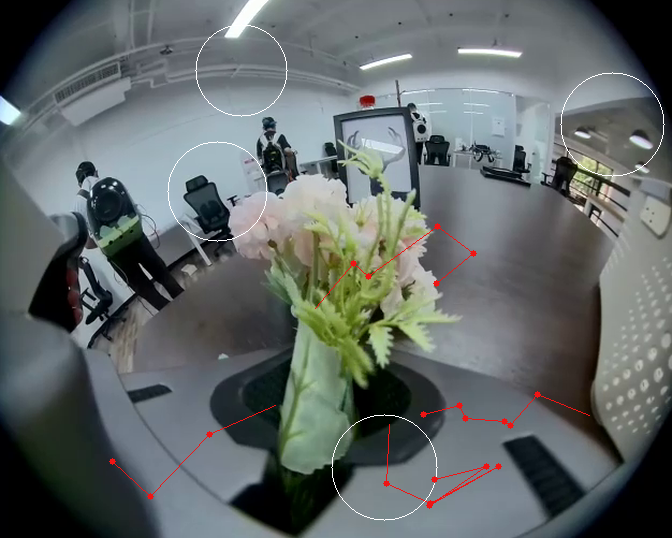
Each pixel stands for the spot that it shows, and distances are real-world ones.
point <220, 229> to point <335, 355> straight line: 252.9 centimetres
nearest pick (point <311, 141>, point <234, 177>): point <234, 177>
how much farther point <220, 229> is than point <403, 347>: 182.2 centimetres
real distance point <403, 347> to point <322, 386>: 7.4 centimetres
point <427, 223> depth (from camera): 24.0 centimetres
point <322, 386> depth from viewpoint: 7.6 centimetres
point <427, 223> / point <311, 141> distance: 460.4 centimetres
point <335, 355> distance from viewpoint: 8.3 centimetres
